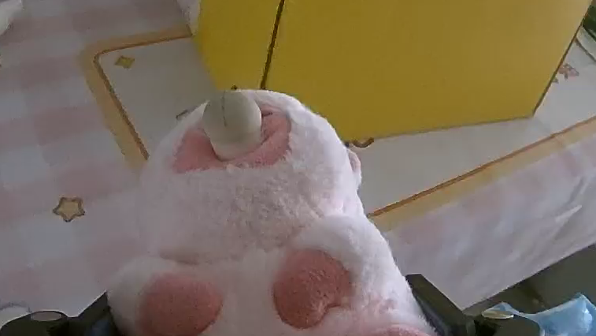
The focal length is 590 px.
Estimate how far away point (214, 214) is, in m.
0.12
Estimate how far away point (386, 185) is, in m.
0.34
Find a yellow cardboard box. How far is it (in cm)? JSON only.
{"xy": [468, 40], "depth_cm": 33.7}
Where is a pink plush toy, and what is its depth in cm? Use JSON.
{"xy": [271, 322], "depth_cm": 10.5}
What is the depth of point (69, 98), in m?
0.35
